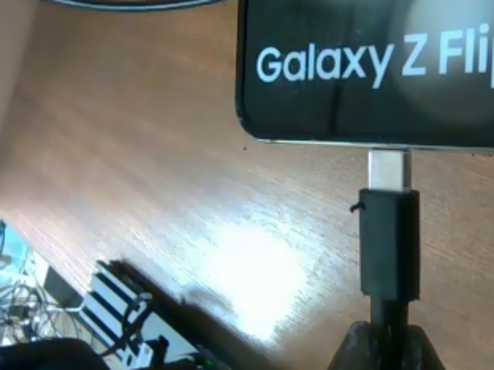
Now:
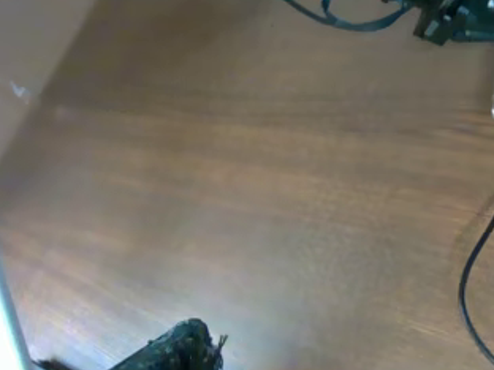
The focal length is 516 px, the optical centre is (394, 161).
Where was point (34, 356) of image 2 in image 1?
[105, 254]
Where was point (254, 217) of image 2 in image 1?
hidden
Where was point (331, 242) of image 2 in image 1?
[443, 173]
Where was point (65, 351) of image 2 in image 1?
[135, 255]
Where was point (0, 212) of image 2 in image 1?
[51, 82]
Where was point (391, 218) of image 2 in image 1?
out of view
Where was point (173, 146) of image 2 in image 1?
[224, 11]
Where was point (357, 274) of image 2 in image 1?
[480, 223]
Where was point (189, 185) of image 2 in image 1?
hidden
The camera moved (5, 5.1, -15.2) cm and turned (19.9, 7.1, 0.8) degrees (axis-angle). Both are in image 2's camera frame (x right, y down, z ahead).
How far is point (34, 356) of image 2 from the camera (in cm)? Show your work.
Same point in image 1: (105, 254)
Lens distortion: too large to triangulate
Estimated depth: about 58.7 cm
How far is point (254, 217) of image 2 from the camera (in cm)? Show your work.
Same point in image 1: hidden, so can't triangulate
Estimated depth: about 53.3 cm
